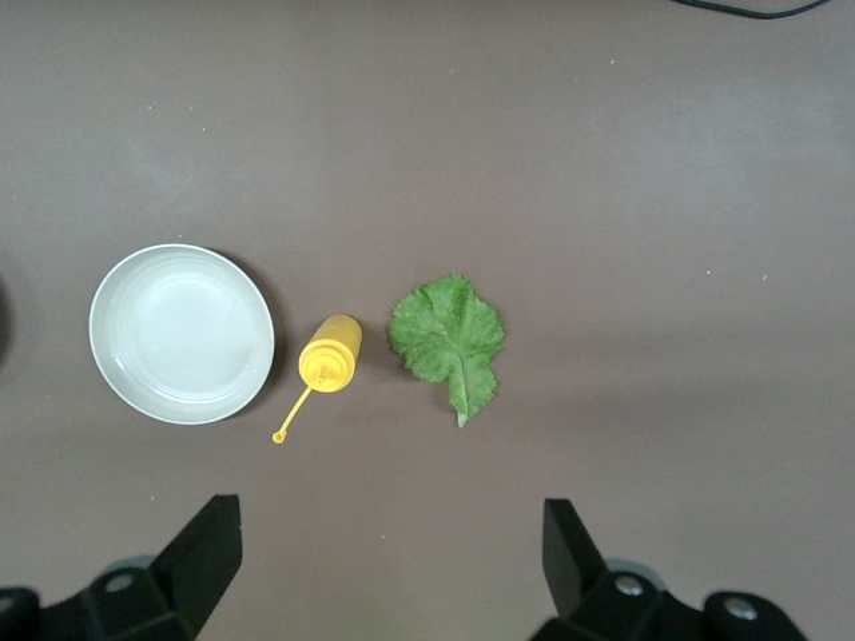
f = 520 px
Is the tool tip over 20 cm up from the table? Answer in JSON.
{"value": true}
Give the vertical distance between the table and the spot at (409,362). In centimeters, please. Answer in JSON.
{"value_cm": 2.5}
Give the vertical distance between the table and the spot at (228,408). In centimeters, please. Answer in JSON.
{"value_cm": 2.2}
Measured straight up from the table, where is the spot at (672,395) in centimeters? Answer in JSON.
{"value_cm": 0.0}
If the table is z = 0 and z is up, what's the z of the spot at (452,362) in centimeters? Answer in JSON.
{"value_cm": 3.3}
